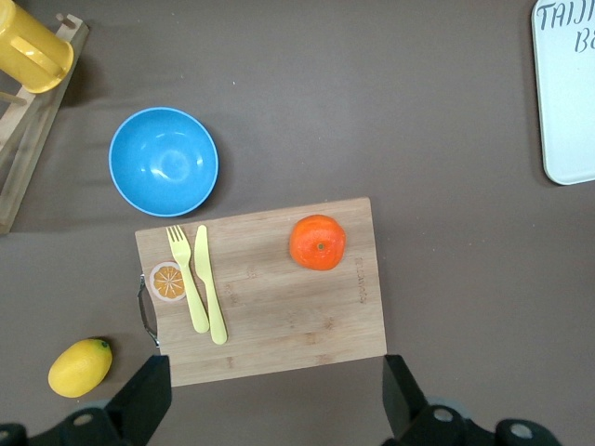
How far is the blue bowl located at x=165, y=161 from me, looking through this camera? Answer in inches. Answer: 19.0
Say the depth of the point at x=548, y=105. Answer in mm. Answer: 506
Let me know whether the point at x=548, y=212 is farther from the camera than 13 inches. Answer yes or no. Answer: yes
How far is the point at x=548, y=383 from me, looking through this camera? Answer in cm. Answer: 56.5
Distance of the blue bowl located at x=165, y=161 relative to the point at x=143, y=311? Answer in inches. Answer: 8.7
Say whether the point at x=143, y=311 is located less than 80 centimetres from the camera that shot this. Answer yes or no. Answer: yes
